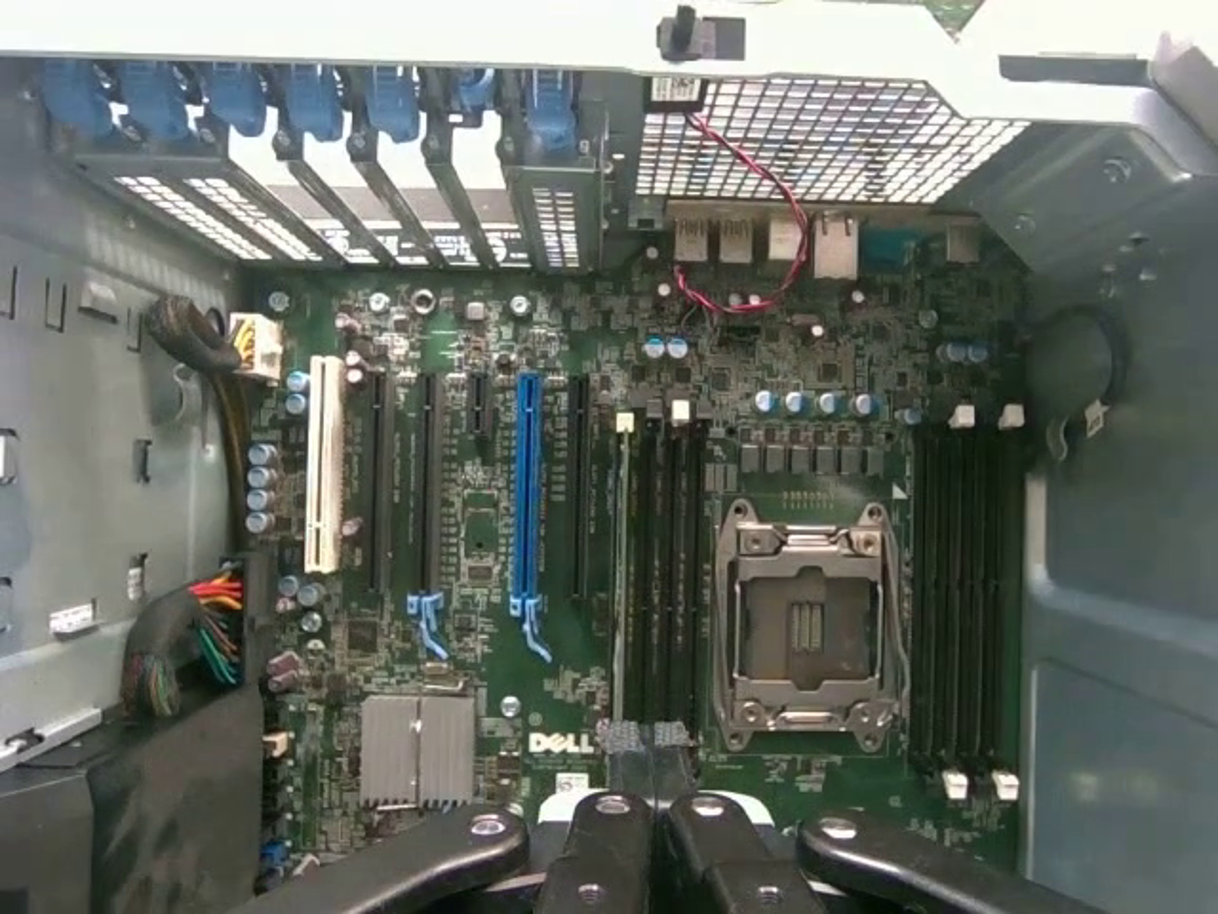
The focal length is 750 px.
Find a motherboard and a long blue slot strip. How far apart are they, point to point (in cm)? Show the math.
Motherboard: at (564, 509), depth ~ 31.1 cm
Long blue slot strip: at (526, 608), depth ~ 29.8 cm
Difference across the image ~ 4.1 cm
Depth difference = 31.1 - 29.8 = 1.3 cm
Straight-line distance = sqrt(difference across the image**2 + depth difference**2) = sqrt(4.1**2 + 1.3**2) = 4.3 cm
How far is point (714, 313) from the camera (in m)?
0.313
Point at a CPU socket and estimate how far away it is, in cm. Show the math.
Pixel: (805, 595)
Opposite edges: (806, 729), (809, 525)
Apparent size = sqrt((809 - 806)**2 + (729 - 525)**2) = 204 px
Actual size ~ 8.4 cm
Distance = focal length * actual size / apparent size = 750 * 8.4 / 204 = 30.9 cm
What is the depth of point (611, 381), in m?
0.313
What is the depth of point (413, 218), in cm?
25.2
